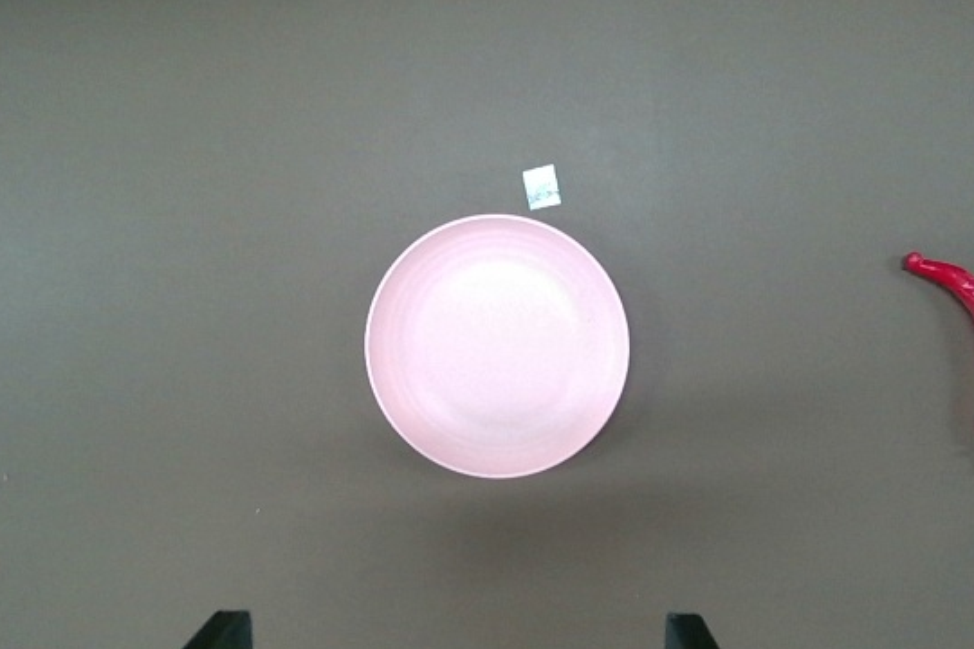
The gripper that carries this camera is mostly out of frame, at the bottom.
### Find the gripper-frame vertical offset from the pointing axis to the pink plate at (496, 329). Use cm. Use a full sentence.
The end-effector-frame vertical offset from the gripper line to the pink plate comes out to 5.7 cm up.

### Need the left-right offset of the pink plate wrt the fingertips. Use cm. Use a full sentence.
The side offset from the fingertips to the pink plate works out to 0.3 cm to the right.

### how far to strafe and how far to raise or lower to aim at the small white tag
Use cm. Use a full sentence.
Lining the jaws up with the small white tag requires a translation of 3.7 cm to the right and 16.5 cm up.

